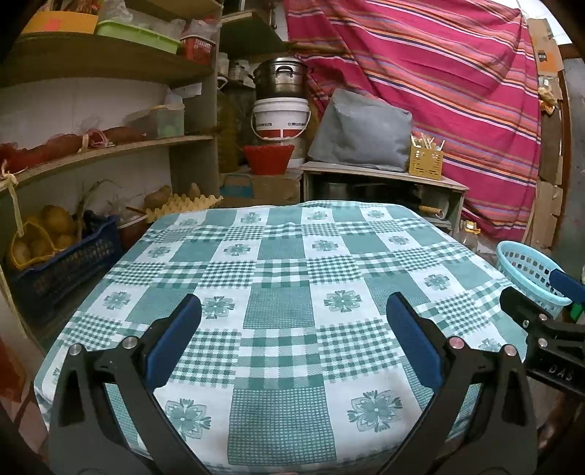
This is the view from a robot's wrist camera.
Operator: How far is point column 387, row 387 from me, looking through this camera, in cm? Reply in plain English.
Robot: Measured from the camera, point column 387, row 387 is 15.2 centimetres away.
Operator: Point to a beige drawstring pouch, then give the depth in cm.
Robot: I don't see a beige drawstring pouch.
